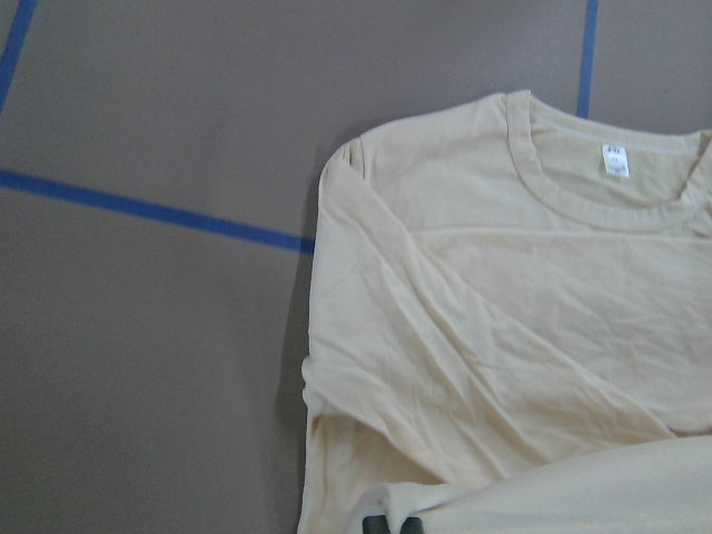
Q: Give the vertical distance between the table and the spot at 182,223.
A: 0.0 cm
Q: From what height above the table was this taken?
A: 33.6 cm
